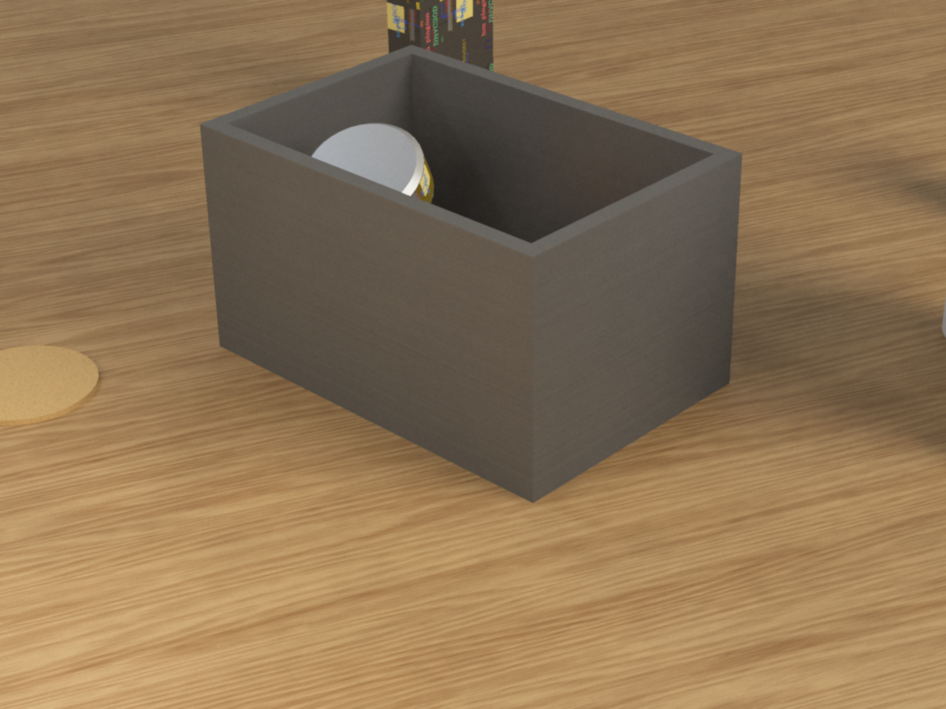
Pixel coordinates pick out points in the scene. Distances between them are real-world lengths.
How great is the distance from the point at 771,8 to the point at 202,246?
74.3 centimetres

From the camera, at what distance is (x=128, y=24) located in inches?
78.47

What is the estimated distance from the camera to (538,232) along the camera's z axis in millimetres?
1404

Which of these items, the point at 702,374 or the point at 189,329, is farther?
the point at 189,329

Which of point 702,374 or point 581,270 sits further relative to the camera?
point 702,374

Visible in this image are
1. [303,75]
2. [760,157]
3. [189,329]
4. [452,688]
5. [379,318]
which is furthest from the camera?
[303,75]

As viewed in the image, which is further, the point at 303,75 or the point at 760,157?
the point at 303,75

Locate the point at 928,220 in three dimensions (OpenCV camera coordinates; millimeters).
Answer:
(361, -106, 1562)

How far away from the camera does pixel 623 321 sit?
122.6cm

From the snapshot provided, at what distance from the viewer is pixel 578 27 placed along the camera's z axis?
1962 millimetres

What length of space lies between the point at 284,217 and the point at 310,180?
1.77 inches

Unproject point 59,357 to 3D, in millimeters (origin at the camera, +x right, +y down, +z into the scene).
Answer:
(-290, 2, 1382)

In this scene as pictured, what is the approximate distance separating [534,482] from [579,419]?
0.049 m

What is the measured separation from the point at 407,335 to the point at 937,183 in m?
0.583

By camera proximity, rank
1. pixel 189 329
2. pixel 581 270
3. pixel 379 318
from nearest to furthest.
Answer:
pixel 581 270
pixel 379 318
pixel 189 329

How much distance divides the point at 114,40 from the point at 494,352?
90.0 centimetres

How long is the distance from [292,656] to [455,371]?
225mm

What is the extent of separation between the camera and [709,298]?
50.79 inches

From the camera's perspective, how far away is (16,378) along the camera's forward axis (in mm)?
1357

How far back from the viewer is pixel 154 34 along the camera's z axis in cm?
196.6

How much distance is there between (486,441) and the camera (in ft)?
4.029

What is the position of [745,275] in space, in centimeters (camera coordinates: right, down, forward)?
(20.5, -6.0, 148.5)

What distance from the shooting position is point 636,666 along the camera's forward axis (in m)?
1.077
